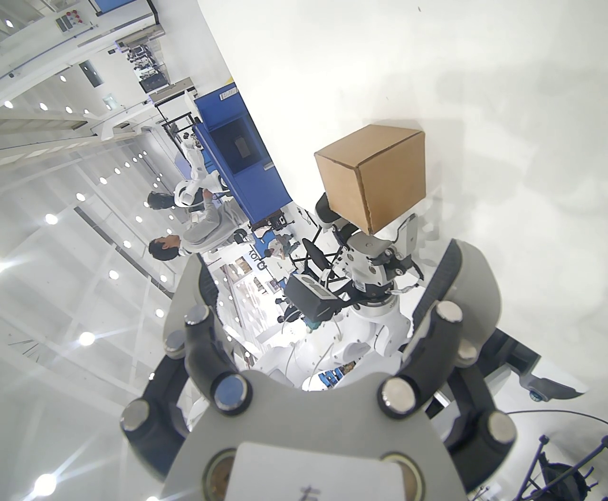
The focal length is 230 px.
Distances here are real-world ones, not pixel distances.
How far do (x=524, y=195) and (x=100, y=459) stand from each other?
4.490 m

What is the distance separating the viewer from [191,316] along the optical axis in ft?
0.269

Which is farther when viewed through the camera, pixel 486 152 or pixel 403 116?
pixel 403 116

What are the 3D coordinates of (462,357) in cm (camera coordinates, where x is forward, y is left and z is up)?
(6.7, -4.5, -3.6)

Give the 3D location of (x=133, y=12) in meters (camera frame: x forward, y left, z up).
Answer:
(3.302, 3.024, 3.786)

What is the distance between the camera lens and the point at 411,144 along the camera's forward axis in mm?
210

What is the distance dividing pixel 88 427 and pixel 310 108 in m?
4.415

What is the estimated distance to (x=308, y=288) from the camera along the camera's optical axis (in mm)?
264

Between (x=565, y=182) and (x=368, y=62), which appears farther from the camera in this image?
(x=368, y=62)

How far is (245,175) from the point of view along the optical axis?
4.305 ft

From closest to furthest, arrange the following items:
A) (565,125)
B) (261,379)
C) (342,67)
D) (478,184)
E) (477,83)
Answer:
(261,379) → (565,125) → (477,83) → (478,184) → (342,67)

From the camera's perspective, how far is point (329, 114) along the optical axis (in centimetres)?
31.9

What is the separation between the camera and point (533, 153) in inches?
5.80

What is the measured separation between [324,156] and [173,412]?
0.216m

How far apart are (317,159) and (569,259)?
0.224 meters

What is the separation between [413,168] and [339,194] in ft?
0.247

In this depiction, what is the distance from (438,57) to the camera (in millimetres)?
164

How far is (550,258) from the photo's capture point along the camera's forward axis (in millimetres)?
174

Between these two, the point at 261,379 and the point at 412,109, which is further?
the point at 412,109

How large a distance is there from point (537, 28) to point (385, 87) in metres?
0.125

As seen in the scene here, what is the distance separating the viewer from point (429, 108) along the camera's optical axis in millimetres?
193

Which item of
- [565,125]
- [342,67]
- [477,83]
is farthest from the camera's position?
[342,67]

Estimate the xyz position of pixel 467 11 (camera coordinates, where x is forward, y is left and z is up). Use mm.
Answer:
(132, -96, 143)
